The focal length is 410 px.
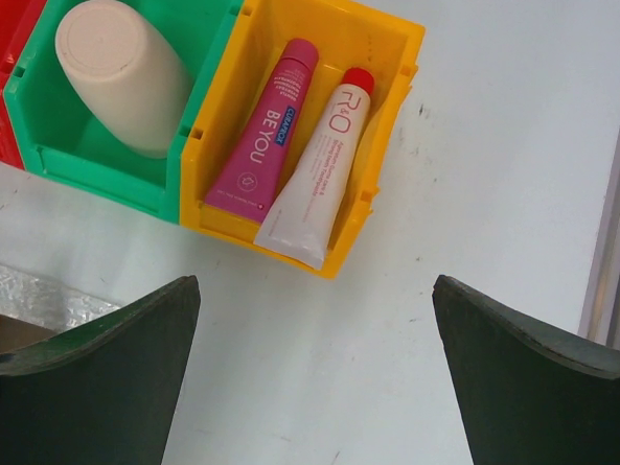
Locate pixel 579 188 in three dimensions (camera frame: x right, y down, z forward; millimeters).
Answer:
(229, -37, 339)

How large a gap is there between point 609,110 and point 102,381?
42.5 cm

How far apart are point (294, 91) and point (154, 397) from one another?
0.247 metres

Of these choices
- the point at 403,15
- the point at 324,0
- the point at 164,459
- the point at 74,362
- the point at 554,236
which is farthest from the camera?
the point at 403,15

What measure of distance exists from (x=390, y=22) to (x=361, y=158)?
91 mm

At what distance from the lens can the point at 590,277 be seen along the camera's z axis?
1.083 ft

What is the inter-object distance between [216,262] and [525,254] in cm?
25.2

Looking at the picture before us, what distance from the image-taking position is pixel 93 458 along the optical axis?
0.269 ft

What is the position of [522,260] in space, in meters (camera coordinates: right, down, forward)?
(0.175, 0.023, 0.331)

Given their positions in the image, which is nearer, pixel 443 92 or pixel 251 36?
pixel 251 36

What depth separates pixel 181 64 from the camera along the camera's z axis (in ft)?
0.922

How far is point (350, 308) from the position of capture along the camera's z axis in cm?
32.5

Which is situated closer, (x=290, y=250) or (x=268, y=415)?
(x=290, y=250)

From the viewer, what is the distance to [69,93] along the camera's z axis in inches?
11.90

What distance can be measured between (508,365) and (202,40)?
0.348 m

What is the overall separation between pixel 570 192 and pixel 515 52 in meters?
0.131

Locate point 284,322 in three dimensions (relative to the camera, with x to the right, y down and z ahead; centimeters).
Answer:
(-2.0, 7.1, 32.2)

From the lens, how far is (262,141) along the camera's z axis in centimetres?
29.2

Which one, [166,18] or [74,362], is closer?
[74,362]

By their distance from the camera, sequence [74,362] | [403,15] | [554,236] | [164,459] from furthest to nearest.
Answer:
1. [403,15]
2. [554,236]
3. [164,459]
4. [74,362]

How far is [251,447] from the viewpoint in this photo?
1.017ft

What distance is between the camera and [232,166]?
0.288 meters

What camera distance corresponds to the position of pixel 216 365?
1.041 feet
